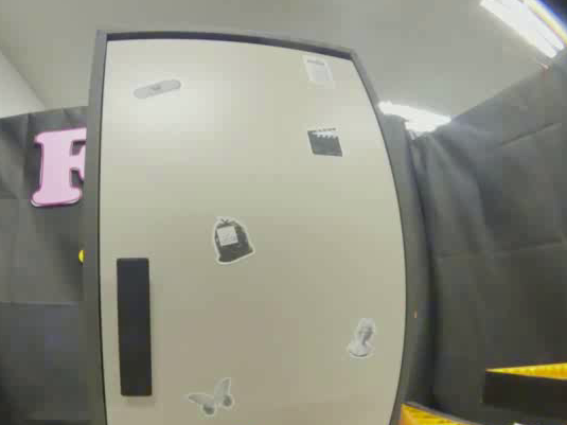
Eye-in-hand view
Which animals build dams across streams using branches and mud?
Beavers build dams out of branches and mud.
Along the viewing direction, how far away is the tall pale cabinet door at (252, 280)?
14.8 inches
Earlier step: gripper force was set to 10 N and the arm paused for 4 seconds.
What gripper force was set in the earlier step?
10 N
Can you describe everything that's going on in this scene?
A pale door or panel with a dark frame and a black handle fills most of the view, decorated with several grey-toned stickers. Dark fabric-like material hangs on both sides, with a pink letter on the left and some yellow and black edges at the lower right. Bright ceiling lights shine overhead.
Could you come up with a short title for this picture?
Pale Door with Grey Stickers
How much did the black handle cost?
The photo can't tell me what the handle cost.
